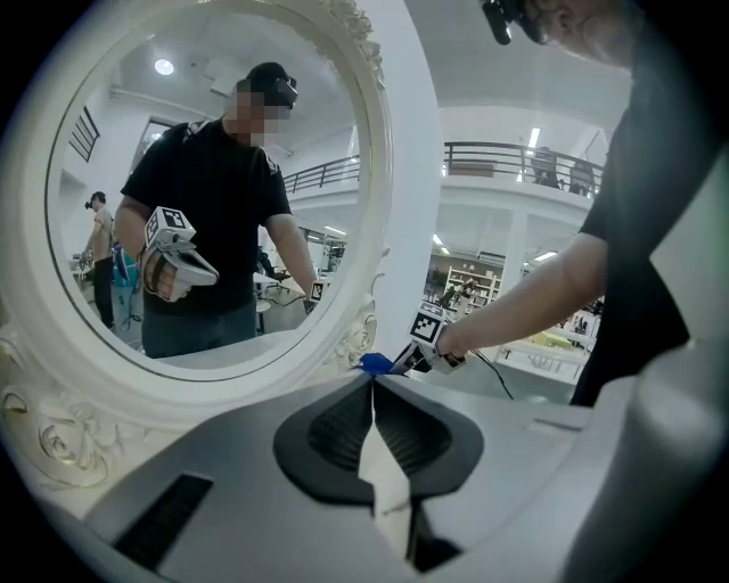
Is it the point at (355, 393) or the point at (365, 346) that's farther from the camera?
the point at (365, 346)
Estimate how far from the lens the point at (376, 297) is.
approx. 45.2 cm
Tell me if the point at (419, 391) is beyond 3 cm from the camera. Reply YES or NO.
YES
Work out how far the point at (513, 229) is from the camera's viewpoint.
approx. 211.9 cm
